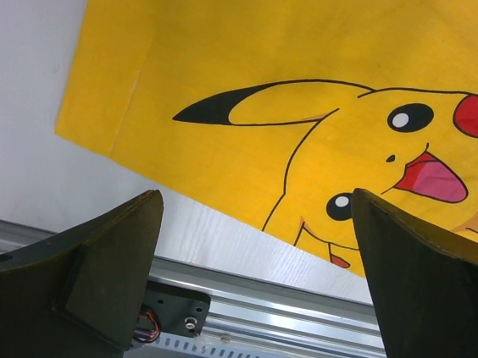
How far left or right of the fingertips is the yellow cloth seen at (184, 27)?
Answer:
left by 4.4 centimetres
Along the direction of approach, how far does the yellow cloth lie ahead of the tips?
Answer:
approximately 10.5 centimetres
